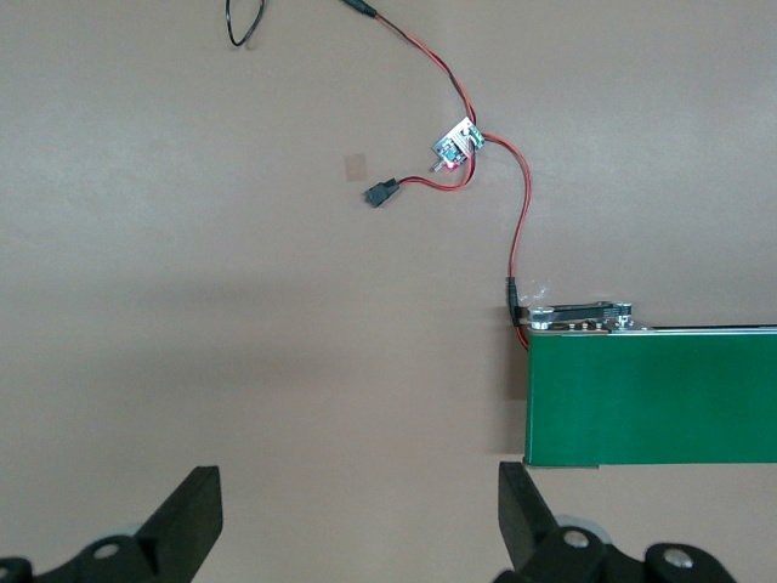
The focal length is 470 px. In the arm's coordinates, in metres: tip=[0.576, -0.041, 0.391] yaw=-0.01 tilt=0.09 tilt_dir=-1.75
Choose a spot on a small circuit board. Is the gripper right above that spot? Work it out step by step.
Small circuit board: pixel (457, 146)
Spot straight below the gripper: (389, 288)
Gap right in the image ≈ 0.078 m
Gap up in the image ≈ 0.160 m
Image right, in the arm's axes = (cos(yaw), sin(yaw)) = (cos(-0.01), sin(-0.01)) = (1.000, -0.010)
Image up, in the arm's axes = (-sin(yaw), cos(yaw)) = (0.010, 1.000)
Move = gap right · image right + gap up · image up = 0.078 · (1.000, -0.010) + 0.160 · (0.010, 1.000) = (0.080, 0.159) m
Goal = tip + move = (0.576, -0.041) + (0.080, 0.159) = (0.656, 0.118) m
Distance to move = √(0.080² + 0.159²) = 0.178 m
Lined up (within 0.02 m)? 0.178 ≥ 0.02, so no
